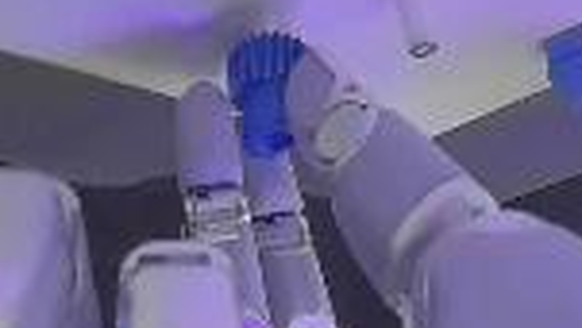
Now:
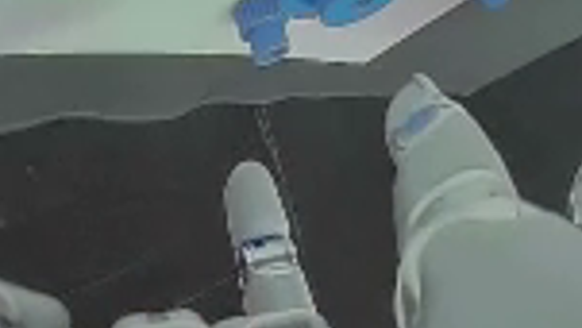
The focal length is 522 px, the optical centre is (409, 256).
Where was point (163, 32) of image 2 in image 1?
[119, 43]
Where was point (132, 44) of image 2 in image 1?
[69, 50]
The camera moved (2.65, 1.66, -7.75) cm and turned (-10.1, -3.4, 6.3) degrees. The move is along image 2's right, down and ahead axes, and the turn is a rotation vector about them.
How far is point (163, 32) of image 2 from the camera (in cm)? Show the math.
Same point in image 1: (119, 43)
Lens distortion: too large to triangulate
Depth by eye ≈ 19.2 cm
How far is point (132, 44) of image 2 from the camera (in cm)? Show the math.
Same point in image 1: (69, 50)
Lens distortion: too large to triangulate
Depth by eye ≈ 18.7 cm
